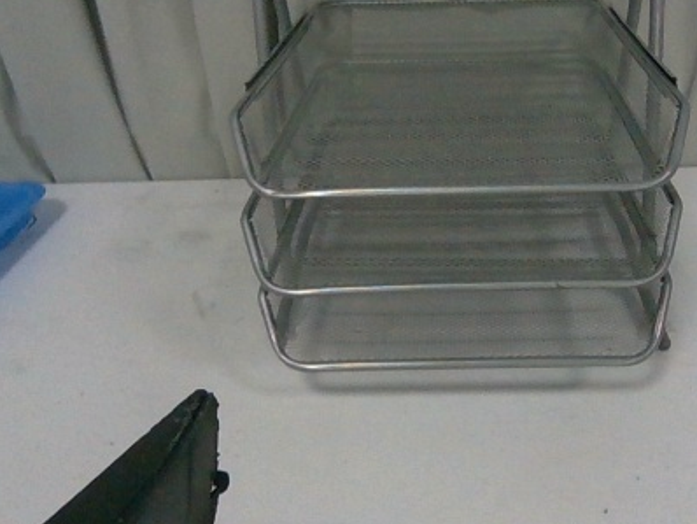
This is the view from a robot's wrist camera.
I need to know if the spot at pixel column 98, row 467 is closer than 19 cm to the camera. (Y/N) Y
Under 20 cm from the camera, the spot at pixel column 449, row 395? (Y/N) N
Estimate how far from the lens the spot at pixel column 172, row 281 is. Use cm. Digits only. 61.4
